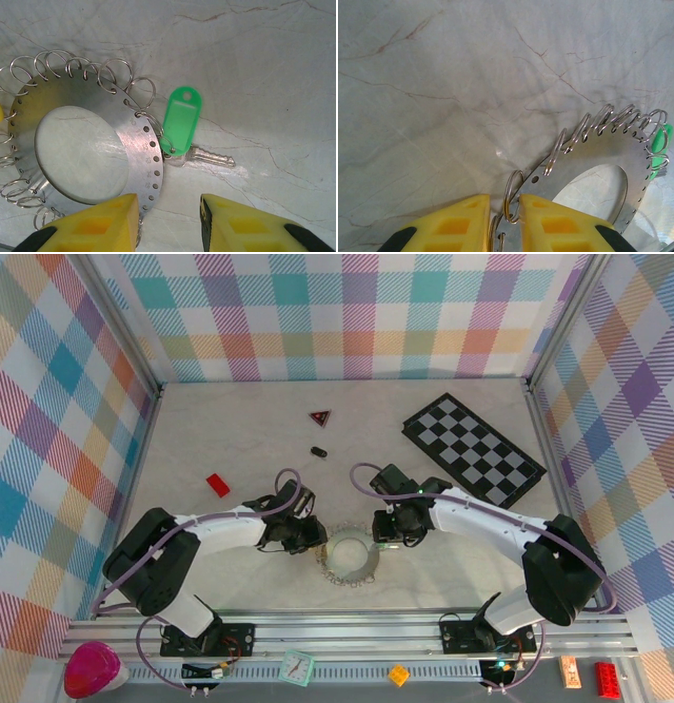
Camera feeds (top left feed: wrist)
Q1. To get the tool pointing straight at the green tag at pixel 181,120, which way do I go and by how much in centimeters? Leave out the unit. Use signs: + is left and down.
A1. (-0.9, -1.5)

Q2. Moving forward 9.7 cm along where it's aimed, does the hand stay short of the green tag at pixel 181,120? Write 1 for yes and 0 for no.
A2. 0

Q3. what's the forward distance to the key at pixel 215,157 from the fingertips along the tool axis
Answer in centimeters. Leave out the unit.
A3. 5.3

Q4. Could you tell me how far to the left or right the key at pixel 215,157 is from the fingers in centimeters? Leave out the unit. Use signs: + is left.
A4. -3.3

